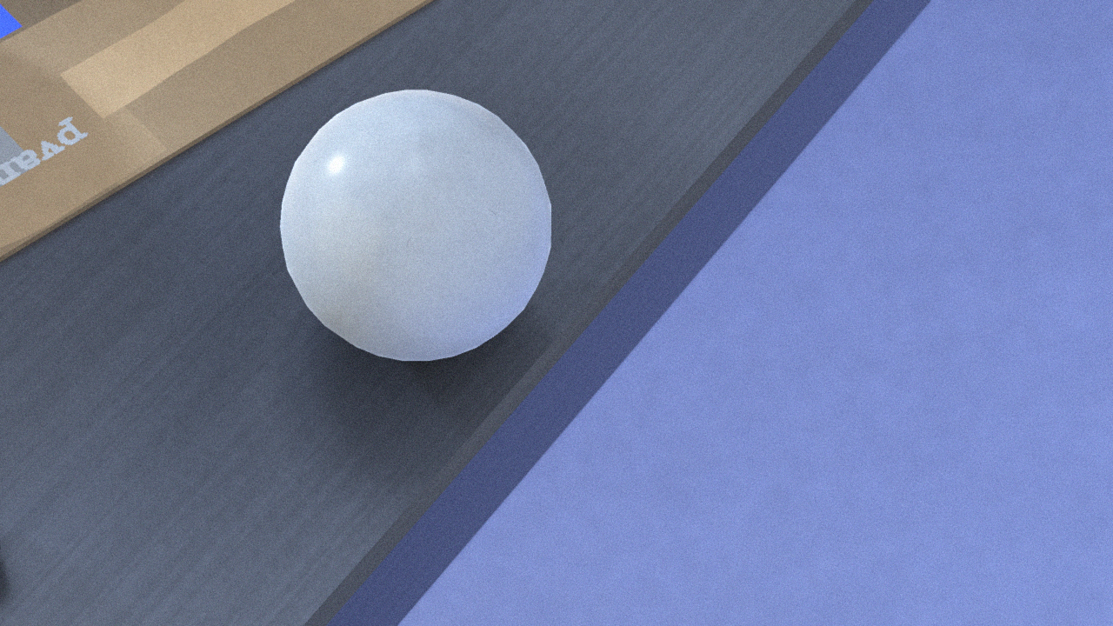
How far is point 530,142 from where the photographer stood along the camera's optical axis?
0.385m

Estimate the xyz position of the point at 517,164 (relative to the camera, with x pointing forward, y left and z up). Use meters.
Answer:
(0.336, 0.006, 0.023)

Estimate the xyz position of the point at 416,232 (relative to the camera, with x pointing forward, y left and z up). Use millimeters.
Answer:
(325, 21, 12)

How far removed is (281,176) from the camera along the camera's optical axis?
380mm

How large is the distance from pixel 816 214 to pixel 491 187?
102.0cm

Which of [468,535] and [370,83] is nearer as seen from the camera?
[468,535]

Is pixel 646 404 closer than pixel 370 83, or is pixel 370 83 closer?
pixel 370 83

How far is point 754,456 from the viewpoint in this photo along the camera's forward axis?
1232mm

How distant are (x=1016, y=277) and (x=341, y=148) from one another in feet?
3.366

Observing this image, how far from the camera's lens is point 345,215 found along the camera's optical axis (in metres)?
0.327

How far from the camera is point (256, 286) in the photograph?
1.199ft

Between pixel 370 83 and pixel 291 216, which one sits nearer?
pixel 291 216

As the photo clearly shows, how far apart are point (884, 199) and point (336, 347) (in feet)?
3.332

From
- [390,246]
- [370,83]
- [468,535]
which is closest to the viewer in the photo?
[390,246]

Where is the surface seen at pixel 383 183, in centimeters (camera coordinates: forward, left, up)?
(32.6, 2.6, 1.9)

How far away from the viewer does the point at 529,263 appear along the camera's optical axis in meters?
0.337

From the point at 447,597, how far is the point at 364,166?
2.838 feet

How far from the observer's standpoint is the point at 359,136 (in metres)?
0.332

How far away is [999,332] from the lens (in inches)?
50.65

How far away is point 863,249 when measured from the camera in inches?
51.97

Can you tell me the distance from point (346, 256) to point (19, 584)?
70 mm

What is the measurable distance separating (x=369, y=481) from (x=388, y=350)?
0.021m

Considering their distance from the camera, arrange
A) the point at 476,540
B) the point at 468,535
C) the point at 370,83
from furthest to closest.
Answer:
the point at 476,540 > the point at 370,83 > the point at 468,535
